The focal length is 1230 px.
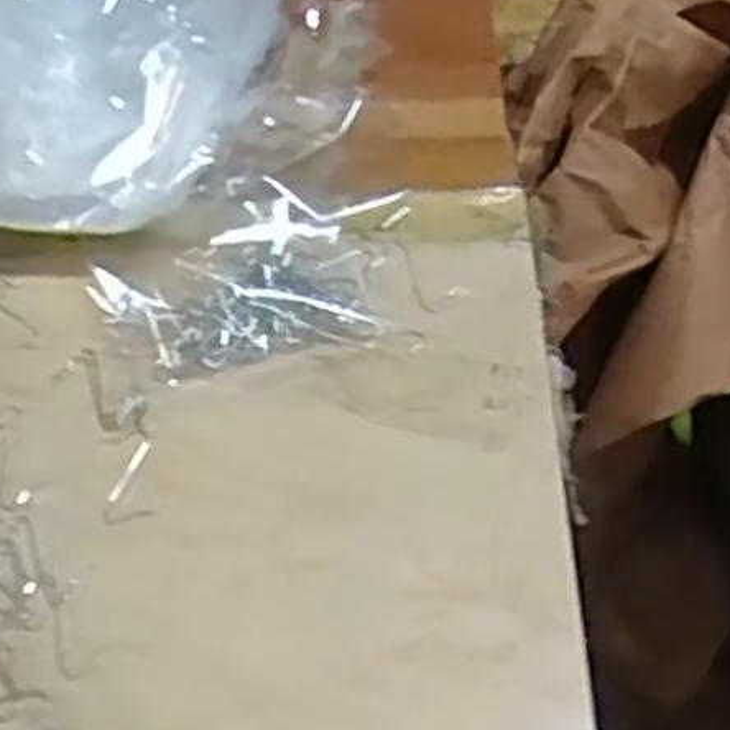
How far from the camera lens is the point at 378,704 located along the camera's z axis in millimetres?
356

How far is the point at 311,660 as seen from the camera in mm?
366

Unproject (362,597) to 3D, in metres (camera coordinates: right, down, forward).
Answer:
(-0.001, 0.070, 0.380)

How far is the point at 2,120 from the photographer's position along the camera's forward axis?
44.7cm

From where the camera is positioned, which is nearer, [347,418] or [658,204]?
[347,418]

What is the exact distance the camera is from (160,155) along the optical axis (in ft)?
1.50

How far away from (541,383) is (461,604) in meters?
0.09

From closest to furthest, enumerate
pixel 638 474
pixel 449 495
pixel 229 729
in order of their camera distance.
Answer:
pixel 229 729 → pixel 449 495 → pixel 638 474

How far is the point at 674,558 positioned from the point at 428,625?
0.40 metres

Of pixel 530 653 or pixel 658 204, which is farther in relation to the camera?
pixel 658 204

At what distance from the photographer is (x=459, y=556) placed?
15.14 inches

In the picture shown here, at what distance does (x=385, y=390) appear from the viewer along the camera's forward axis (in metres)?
0.43

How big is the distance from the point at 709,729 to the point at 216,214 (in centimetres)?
60.7

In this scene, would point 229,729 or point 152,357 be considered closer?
point 229,729

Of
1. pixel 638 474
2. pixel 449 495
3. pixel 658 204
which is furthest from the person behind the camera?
pixel 638 474

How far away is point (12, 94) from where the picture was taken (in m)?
0.45

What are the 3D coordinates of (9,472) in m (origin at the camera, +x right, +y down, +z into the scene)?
(-0.118, 0.035, 0.408)

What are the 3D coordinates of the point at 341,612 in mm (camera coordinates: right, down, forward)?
(-7, 74, 376)

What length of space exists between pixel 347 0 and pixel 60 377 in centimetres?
22.2

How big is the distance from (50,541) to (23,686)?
4.7 cm

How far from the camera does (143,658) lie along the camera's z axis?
367 mm

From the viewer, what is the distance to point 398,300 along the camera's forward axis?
44.7 cm

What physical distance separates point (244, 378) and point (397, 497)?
70 mm
